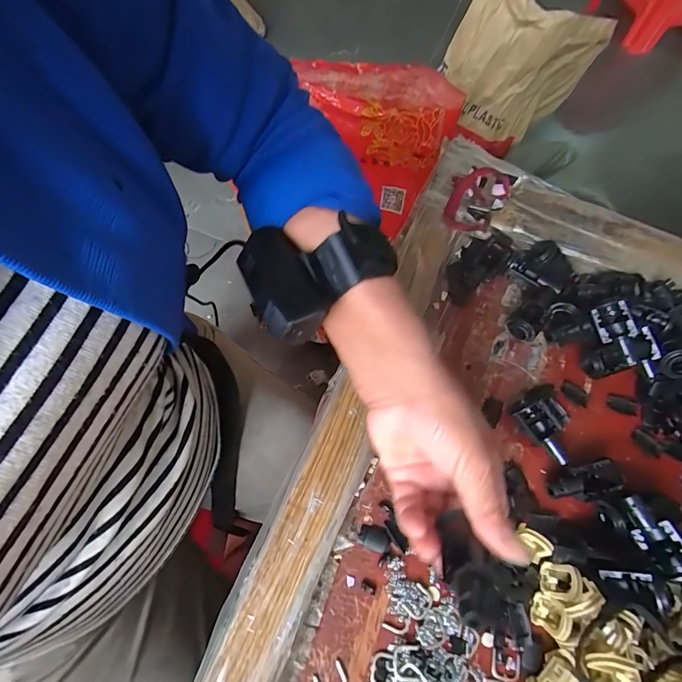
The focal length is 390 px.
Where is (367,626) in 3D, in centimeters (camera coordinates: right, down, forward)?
(1.7, 19.0, 26.3)

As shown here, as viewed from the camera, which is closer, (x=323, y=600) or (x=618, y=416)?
(x=323, y=600)

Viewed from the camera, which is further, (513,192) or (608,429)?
(513,192)

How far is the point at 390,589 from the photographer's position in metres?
0.270

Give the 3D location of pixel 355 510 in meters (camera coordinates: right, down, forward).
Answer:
(0.010, 0.123, 0.287)

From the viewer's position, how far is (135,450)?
24.9 cm

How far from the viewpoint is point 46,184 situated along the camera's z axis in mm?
136

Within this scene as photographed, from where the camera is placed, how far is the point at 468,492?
202 mm

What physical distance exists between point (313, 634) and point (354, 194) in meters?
0.281

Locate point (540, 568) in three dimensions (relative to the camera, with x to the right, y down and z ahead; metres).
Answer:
(0.140, 0.159, 0.276)

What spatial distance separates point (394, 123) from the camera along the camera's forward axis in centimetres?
58.1

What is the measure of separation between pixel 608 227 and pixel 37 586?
504 mm

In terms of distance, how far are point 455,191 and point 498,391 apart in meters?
0.198

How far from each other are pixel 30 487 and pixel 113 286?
0.079 m

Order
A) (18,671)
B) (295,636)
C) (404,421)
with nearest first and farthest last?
(404,421) < (295,636) < (18,671)

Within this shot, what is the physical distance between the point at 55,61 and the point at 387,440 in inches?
8.54

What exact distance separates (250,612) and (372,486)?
0.365ft

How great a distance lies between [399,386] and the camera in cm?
21.7

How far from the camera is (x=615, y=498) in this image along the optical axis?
0.916 ft

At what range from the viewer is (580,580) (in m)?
0.261

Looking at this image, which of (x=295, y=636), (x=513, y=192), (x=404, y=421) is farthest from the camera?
(x=513, y=192)

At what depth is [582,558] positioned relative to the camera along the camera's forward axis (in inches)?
10.56

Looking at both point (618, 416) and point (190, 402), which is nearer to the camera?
point (190, 402)
